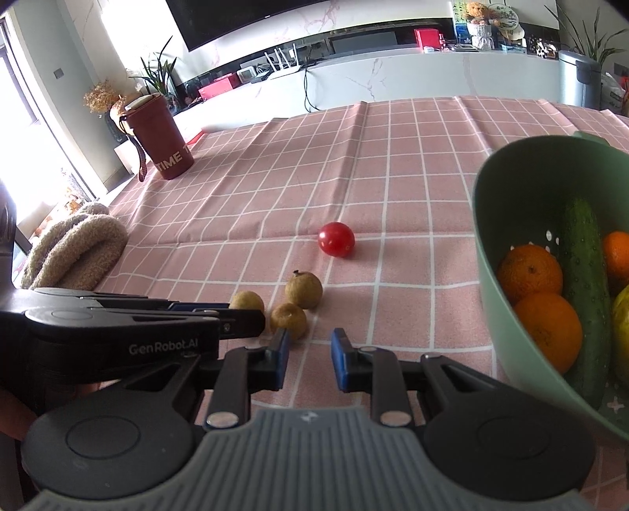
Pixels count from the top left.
Horizontal direction for moving the round green plastic bowl at (523,187) to the yellow-green round fruit at (247,300)? (left/right)
=> Left
To drag the yellow fruit at (304,290) across to the round green plastic bowl at (523,187), does it go up or down in the image?
=> Up
Which direction, right or left, would a robot push the yellow fruit at (304,290) to get it to the round green plastic bowl at (523,187)?
=> Right
Take the round green plastic bowl at (523,187) as the reference point: in the frame, is the yellow-green round fruit at (247,300) up or down from it?
=> Down
Is the 35 millimetres opening of the gripper wide enough for the yellow fruit at (304,290)?
=> Yes
